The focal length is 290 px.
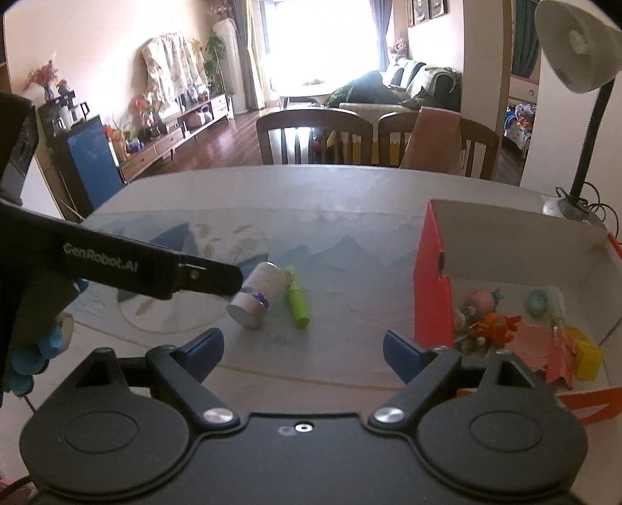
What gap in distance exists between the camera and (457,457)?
0.131 ft

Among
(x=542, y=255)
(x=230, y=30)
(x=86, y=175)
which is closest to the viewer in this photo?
(x=542, y=255)

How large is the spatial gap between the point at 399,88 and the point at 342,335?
2.685 metres

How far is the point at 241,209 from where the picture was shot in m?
0.496

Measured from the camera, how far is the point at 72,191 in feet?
5.827

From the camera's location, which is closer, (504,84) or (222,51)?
(504,84)

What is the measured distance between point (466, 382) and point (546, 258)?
32.1 centimetres

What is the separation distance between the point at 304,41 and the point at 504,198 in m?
4.542

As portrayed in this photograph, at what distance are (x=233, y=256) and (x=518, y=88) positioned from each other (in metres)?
5.129

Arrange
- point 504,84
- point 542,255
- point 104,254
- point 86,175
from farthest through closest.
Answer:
point 86,175 → point 504,84 → point 542,255 → point 104,254

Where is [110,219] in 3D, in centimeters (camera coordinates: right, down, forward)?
(-44.6, -10.6, 54.8)

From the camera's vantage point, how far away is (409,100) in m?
1.571

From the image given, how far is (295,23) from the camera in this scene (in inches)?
130.52

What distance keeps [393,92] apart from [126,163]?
244.8 cm

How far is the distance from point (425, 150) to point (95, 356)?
1043mm

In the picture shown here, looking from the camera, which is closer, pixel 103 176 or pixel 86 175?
pixel 86 175

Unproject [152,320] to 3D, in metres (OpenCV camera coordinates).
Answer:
(-0.195, 0.070, 0.326)

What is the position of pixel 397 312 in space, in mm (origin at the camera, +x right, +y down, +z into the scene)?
(102, 52, 307)

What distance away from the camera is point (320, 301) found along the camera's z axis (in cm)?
33.0

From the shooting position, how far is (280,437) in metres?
0.051

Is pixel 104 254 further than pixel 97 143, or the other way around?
pixel 97 143

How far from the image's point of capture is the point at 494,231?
0.275 metres

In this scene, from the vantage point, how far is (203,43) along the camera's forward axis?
318.6 centimetres
